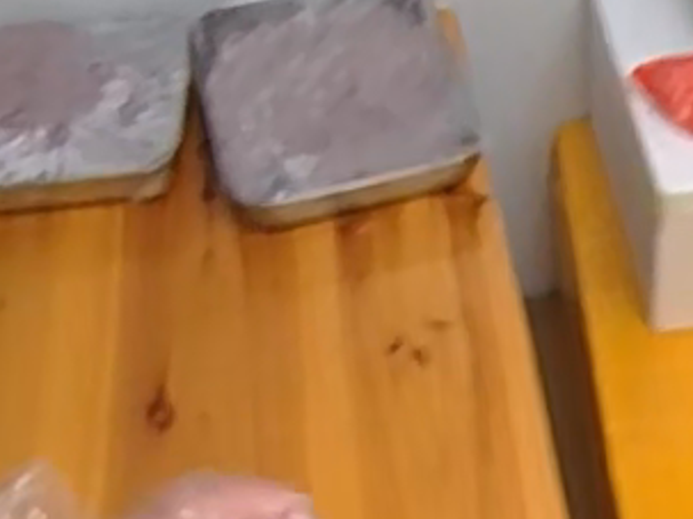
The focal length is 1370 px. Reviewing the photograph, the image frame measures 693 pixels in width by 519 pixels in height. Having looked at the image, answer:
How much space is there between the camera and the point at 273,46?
1116 mm

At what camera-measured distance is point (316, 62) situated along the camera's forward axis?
109.7 centimetres

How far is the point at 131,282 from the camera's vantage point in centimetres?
102.9

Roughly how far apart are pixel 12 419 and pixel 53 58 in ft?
0.917

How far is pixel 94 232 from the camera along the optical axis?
1047 millimetres

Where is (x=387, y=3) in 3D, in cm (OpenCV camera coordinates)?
(3.5, -21.6, 114.9)

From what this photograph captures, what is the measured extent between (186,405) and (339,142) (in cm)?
23.0

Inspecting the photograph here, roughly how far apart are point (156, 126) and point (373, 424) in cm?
29.7

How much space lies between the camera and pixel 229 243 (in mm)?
1038

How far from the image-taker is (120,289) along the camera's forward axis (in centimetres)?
102.5

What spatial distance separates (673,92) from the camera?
1.043 m

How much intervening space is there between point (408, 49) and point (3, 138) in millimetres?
324

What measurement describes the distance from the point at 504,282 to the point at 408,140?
0.474ft

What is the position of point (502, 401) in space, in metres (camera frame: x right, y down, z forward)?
(0.104, 0.094, 0.915)

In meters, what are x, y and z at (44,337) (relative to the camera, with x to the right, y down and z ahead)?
(-0.216, 0.055, 1.006)

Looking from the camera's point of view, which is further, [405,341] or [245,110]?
[245,110]

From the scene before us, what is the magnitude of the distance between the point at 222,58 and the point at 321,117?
100mm

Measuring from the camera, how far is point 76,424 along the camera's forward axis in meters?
0.978

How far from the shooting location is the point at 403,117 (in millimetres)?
1087
